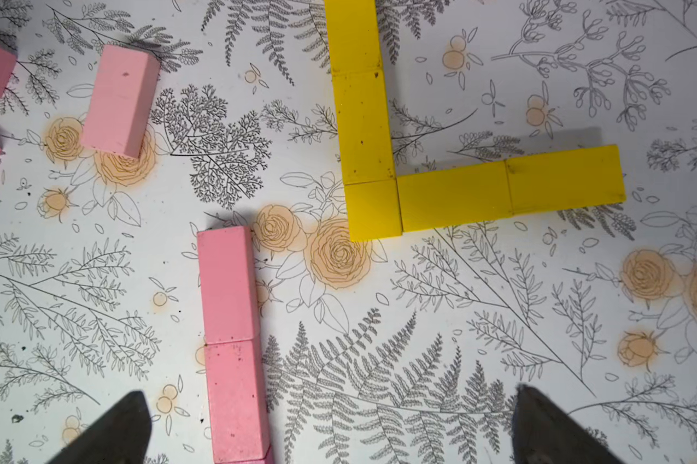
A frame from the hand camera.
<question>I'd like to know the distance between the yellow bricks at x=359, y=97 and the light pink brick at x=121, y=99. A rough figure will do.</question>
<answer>0.15 meters</answer>
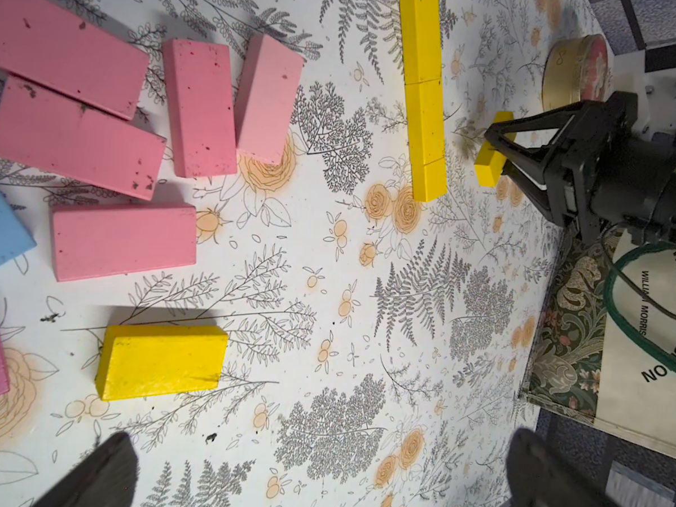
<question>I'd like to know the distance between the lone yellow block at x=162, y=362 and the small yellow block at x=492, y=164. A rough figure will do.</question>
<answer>0.30 meters</answer>
